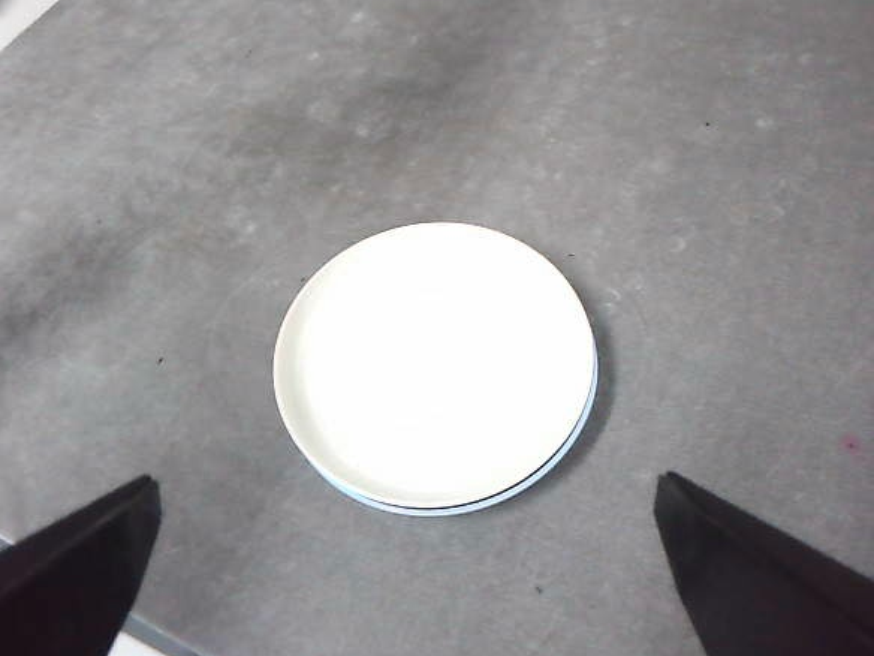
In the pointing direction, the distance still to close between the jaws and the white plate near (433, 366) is 311mm.
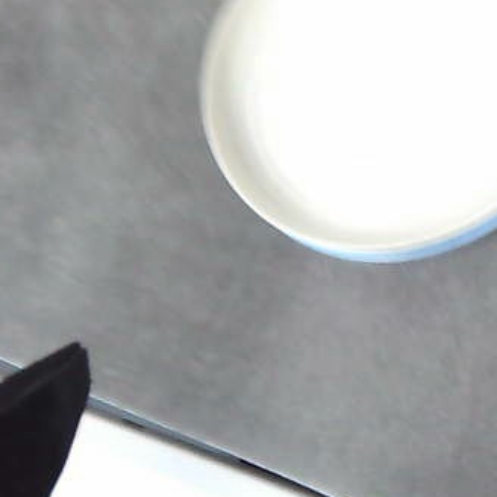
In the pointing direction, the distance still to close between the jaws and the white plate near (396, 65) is 273mm.
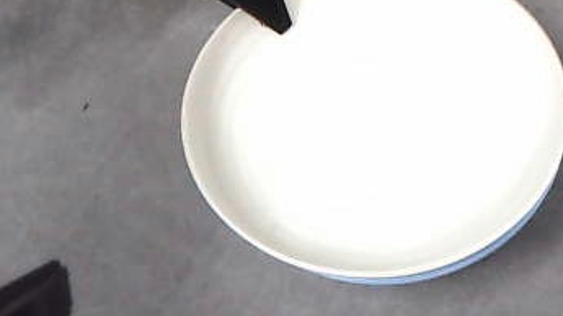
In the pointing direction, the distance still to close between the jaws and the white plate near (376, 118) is 300mm.
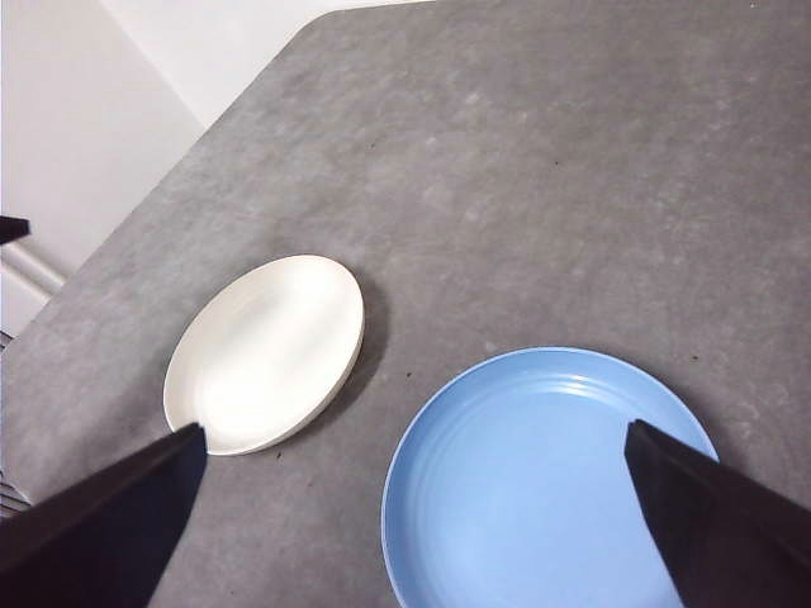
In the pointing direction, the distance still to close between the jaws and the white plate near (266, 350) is 371mm.
